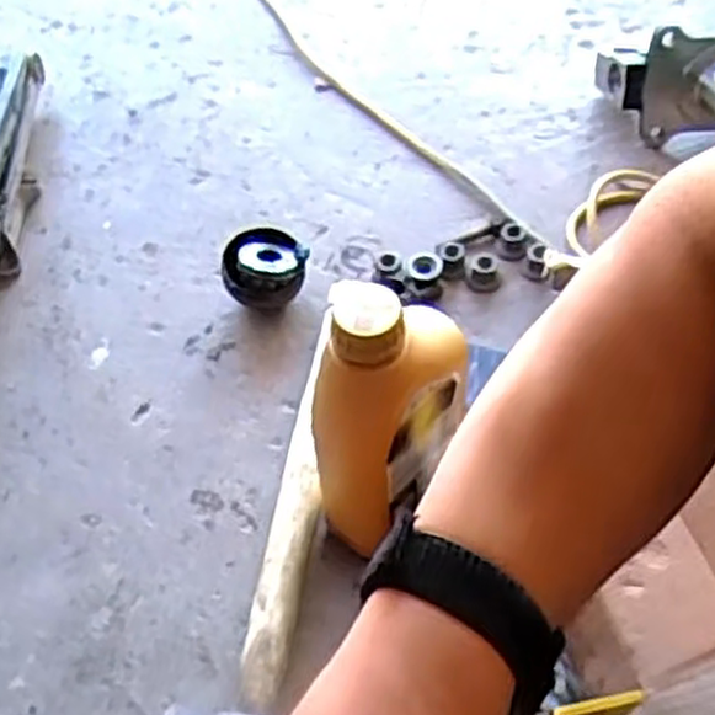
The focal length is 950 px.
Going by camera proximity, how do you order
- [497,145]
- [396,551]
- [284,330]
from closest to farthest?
[396,551] < [284,330] < [497,145]

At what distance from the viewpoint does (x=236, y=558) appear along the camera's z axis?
2.259 feet

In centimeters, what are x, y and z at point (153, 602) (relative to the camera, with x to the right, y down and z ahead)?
(-14.6, 17.5, 67.0)

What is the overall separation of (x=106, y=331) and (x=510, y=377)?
0.556 m

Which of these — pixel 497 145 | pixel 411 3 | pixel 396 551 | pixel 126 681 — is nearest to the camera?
pixel 396 551

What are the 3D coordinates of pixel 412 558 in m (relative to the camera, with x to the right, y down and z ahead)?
(0.018, 0.065, 0.309)

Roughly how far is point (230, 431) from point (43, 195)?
33.9cm

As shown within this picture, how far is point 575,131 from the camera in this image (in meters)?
0.937

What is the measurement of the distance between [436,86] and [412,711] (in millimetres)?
795

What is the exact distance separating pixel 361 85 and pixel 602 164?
0.851ft

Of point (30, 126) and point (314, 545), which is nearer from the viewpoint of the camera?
point (314, 545)

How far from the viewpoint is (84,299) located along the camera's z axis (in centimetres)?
84.6

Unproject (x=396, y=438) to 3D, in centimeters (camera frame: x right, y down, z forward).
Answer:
(2.4, 5.0, 58.4)

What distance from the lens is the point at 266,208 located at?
0.898 metres

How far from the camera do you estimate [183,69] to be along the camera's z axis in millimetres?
1021

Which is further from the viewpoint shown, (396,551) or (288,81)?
(288,81)

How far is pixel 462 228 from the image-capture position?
86.0 cm

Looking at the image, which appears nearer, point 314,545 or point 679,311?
point 679,311

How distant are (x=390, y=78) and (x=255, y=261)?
12.25 inches

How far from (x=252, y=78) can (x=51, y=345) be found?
37.8 centimetres

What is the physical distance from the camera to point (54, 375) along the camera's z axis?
79.5cm

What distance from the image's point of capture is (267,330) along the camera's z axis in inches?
31.59

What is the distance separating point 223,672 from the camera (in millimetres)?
636
